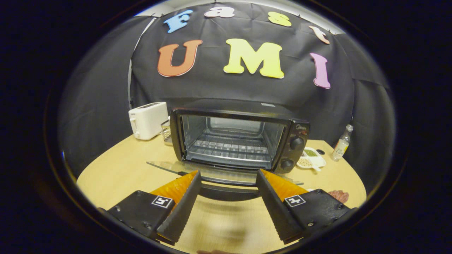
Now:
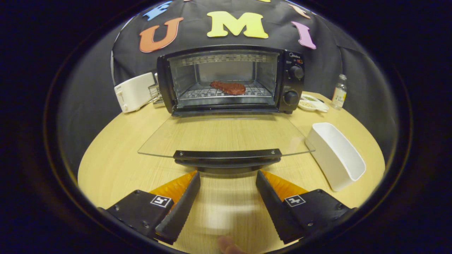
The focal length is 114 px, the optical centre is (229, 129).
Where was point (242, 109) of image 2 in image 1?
[242, 170]
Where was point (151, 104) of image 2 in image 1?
[162, 137]
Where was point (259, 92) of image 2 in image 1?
[261, 153]
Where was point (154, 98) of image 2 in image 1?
[165, 131]
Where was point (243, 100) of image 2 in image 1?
[244, 163]
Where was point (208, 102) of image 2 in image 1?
[213, 159]
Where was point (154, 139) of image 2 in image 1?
[164, 182]
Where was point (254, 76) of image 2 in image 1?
[261, 129]
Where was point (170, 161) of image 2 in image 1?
hidden
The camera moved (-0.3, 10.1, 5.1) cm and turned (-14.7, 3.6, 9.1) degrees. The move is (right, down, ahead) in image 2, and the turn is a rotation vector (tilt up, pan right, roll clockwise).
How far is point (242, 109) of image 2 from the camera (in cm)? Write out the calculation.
Same point in image 1: (242, 170)
Lens distortion: too large to triangulate
Depth ≈ 26.6 cm
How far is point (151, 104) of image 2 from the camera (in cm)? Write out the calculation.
Same point in image 1: (162, 137)
Lens distortion: too large to triangulate
Depth ≈ 41.2 cm
